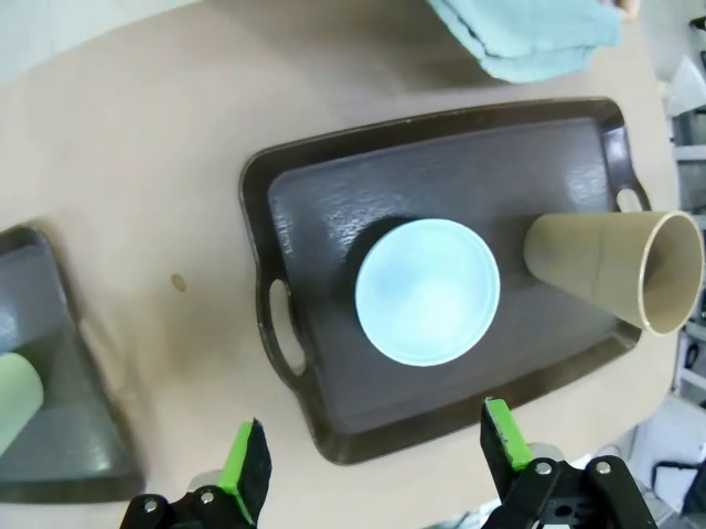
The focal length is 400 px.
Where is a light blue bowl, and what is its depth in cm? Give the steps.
Pixel: (427, 291)
Edge pixels: (344, 288), (499, 296)
Span in the image = √((499 − 344)² + (296 − 288)²) = 155 px
Actual span ≈ 13.5 cm
Distance from the camera = focal length × actual span / span in the image = 400 × 13.5 / 155 = 34.8 cm
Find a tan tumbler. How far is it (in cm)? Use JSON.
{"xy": [618, 270], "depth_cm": 23.1}
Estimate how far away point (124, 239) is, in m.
0.30
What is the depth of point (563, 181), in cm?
38.5
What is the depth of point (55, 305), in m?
0.28
